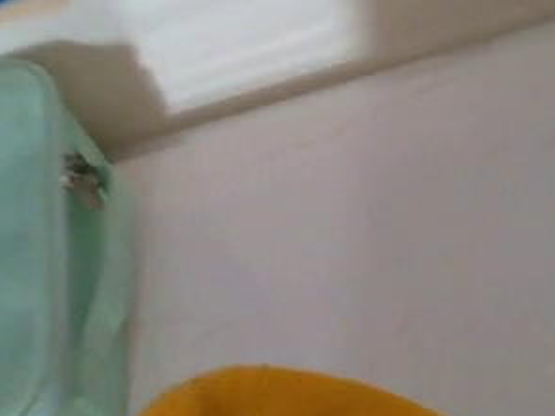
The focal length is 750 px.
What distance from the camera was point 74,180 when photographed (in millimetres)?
404

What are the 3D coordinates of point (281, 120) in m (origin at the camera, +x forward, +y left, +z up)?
(0.492, -0.001, 0.057)

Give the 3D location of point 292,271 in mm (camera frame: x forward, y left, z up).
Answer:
(433, -8, -37)

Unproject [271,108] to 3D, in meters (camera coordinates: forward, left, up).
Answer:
(0.500, 0.005, 0.066)

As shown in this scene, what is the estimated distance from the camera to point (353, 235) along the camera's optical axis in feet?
1.428

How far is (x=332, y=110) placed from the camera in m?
0.486

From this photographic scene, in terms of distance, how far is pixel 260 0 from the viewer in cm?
44.7

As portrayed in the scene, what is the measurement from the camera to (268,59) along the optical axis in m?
0.487

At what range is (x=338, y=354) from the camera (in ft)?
1.315

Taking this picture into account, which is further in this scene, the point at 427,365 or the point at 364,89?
the point at 364,89

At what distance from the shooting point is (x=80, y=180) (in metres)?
0.409

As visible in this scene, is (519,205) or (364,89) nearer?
(519,205)

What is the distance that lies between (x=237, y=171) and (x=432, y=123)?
12.2 centimetres

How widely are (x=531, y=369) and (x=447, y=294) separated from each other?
0.181ft

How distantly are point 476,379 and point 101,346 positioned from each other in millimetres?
190

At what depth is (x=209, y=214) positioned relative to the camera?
0.467m

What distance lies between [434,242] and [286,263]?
0.082 m

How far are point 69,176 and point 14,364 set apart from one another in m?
0.111

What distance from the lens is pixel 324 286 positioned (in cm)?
42.3

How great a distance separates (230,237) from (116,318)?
3.52 inches
